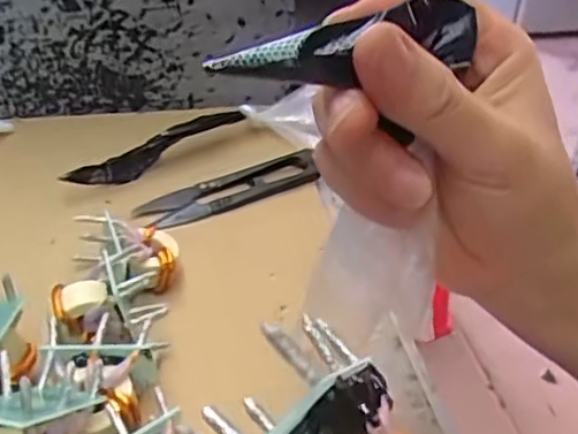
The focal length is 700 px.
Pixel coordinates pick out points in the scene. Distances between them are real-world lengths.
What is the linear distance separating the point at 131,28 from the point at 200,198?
11.4 cm

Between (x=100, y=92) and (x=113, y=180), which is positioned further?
(x=100, y=92)

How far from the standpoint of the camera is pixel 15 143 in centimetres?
40.3

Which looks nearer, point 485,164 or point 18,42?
point 485,164

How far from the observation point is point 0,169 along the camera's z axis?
0.379 meters

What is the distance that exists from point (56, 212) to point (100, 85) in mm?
98

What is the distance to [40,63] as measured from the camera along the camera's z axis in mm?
405

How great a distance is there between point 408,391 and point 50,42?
27.2 cm

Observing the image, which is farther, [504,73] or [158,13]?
[158,13]

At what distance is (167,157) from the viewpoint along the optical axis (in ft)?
1.294

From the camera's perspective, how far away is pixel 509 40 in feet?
0.700

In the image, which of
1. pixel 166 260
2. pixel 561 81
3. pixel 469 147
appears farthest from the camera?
pixel 561 81

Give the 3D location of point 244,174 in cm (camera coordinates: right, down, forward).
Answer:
(-2.3, -2.3, 37.8)

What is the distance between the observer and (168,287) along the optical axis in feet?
1.033

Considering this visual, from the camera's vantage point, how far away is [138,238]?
12.54 inches

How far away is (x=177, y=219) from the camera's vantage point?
353 millimetres

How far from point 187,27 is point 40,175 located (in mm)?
117

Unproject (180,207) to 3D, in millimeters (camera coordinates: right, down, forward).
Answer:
(-55, -5, 361)

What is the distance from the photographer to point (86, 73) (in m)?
0.415

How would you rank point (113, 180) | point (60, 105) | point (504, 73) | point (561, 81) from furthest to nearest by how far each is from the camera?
point (561, 81), point (60, 105), point (113, 180), point (504, 73)

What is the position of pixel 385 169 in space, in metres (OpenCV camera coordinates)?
(0.027, -0.013, 0.194)

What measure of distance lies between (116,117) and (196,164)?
6.8 centimetres

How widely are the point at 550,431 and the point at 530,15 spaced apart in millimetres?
1817
